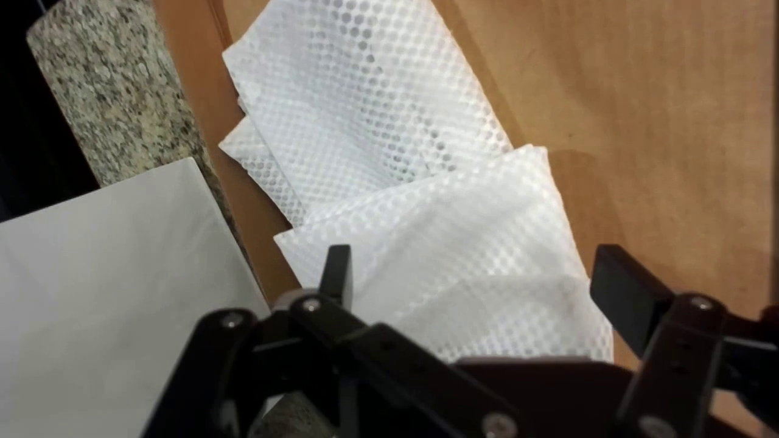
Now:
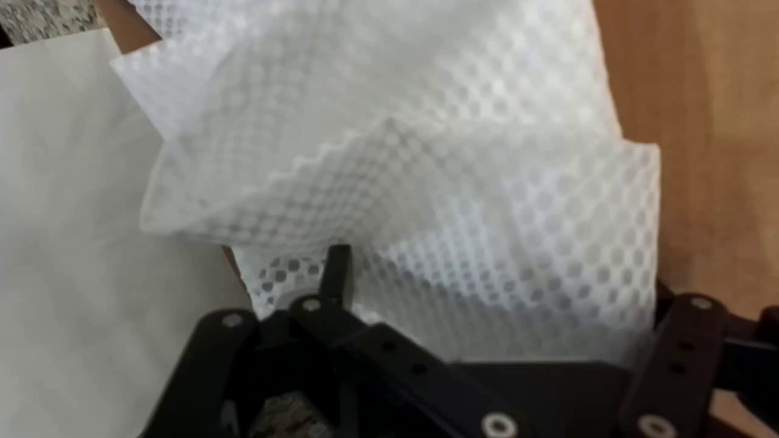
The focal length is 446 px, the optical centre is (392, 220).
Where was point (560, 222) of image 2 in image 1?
[551, 334]
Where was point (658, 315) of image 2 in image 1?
on the gripper
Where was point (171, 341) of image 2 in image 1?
hidden
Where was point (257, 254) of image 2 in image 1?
hidden
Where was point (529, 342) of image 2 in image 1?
hidden
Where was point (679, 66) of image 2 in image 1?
[609, 232]
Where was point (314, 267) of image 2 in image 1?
hidden
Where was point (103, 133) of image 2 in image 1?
[185, 237]
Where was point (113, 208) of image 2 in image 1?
[190, 297]
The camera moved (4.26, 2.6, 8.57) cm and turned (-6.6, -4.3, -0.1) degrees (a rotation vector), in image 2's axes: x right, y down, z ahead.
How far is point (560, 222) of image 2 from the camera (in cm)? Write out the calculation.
Match in image 1: (551, 334)
Lens distortion: small
With the camera's turn undone = (551, 334) rotated by (6.6, 4.3, 0.1) degrees = (586, 283)
Disparity in y = 283 − 222 = 61 px
Pixels from centre = 283 − 220 = 63 px
Depth = (focal length × move down − pixels from centre × move ahead) ÷ disparity = (446 × 2.6 − 63 × 8.57) ÷ 61 = (1159.6 − 539.91) ÷ 61 = 619.69 ÷ 61 = 10.2 cm
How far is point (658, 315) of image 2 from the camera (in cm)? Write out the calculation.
Match in image 1: it moves with the camera, so can't triangulate
Estimated depth ≈ 12.1 cm
